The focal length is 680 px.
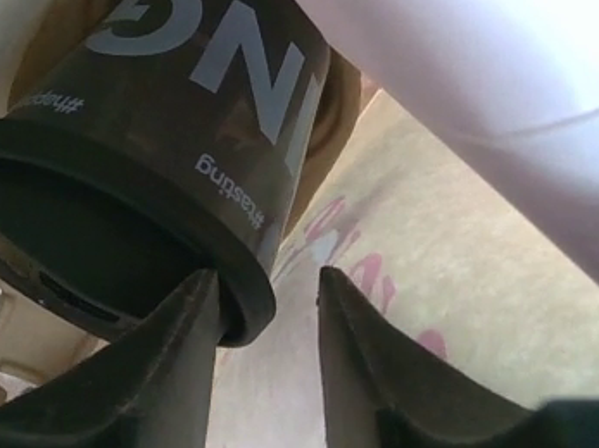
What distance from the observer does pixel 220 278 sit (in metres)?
0.139

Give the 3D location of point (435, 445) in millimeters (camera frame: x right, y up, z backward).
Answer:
(8, -14, -42)

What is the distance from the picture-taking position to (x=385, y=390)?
82 mm

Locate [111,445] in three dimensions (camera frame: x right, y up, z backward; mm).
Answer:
(-16, -18, -56)

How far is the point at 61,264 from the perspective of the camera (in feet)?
0.429

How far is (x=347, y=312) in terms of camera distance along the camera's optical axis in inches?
4.50

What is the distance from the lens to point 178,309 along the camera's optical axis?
11.5 cm

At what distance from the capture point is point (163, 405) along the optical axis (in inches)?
3.18

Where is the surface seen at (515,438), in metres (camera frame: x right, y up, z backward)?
(0.012, -0.012, -0.039)

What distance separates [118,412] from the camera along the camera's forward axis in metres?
0.071

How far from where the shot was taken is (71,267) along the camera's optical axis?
13.1cm

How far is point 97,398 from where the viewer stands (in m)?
0.077
